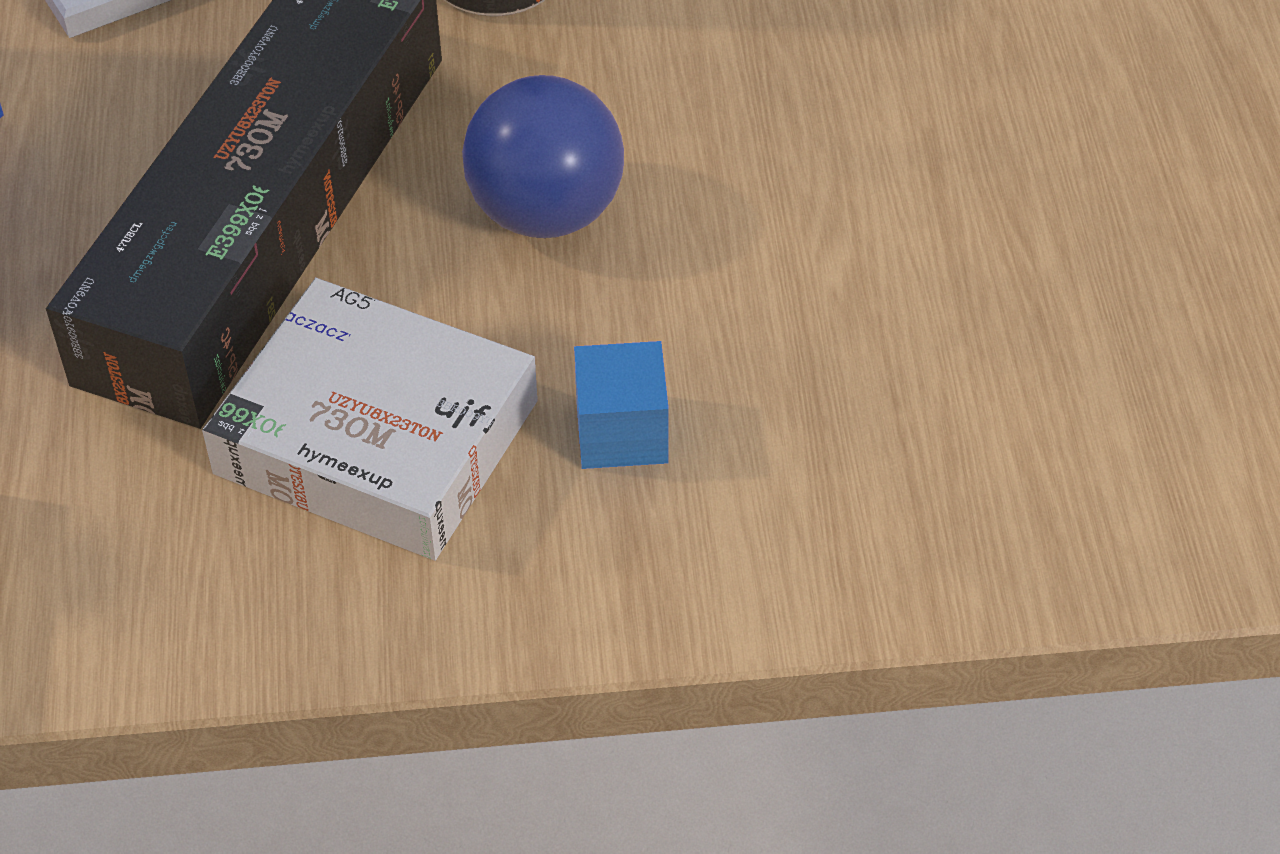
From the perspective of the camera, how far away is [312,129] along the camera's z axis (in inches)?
32.67

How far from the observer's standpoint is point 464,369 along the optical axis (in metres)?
0.784

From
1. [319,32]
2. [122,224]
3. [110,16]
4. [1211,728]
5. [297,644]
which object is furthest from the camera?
[1211,728]

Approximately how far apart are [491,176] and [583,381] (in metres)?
0.089

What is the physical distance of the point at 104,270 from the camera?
2.590ft

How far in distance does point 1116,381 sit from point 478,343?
21.6 cm

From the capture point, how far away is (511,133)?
0.813m

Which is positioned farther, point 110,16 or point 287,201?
point 110,16

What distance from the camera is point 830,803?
1788mm

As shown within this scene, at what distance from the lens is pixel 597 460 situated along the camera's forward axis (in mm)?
786

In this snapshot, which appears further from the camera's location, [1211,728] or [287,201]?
[1211,728]

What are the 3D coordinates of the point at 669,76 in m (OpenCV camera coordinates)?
(0.011, -0.133, 0.905)

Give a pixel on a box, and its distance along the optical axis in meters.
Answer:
(372,417), 0.771 meters

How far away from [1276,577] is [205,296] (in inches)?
14.05

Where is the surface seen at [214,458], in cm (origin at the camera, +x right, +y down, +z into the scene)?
(-13.9, 1.0, 78.0)

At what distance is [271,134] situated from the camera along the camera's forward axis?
0.828m

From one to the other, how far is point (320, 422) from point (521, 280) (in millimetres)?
106

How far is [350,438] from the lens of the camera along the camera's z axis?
766 millimetres
